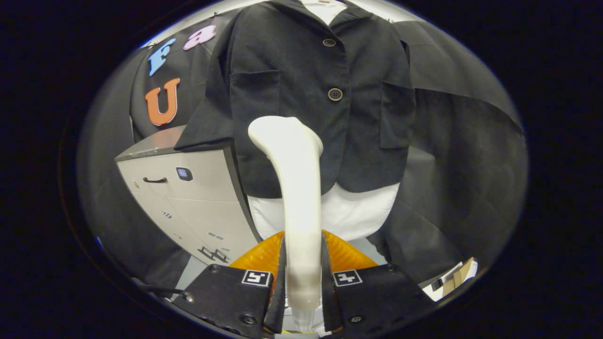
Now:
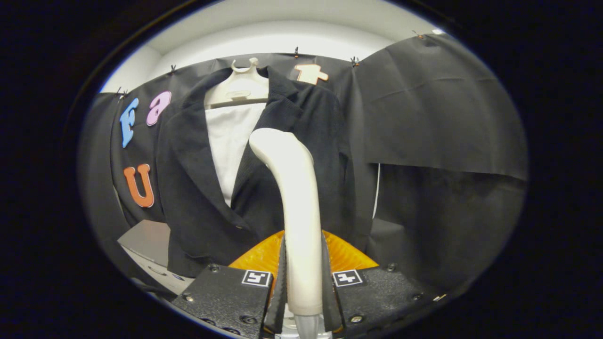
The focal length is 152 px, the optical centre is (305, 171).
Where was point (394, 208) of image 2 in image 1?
[426, 137]
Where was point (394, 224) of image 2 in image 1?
[426, 154]
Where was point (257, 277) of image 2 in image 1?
on the gripper
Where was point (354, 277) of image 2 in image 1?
on the gripper
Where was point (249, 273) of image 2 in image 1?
on the gripper
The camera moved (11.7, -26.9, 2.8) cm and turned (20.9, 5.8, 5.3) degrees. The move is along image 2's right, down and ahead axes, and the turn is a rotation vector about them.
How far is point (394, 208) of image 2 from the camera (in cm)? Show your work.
Match in image 1: (426, 137)
Lens distortion: too large to triangulate
Depth by eye ≈ 70.5 cm
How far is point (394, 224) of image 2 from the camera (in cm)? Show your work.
Match in image 1: (426, 154)
Lens distortion: too large to triangulate
Depth by eye ≈ 69.3 cm
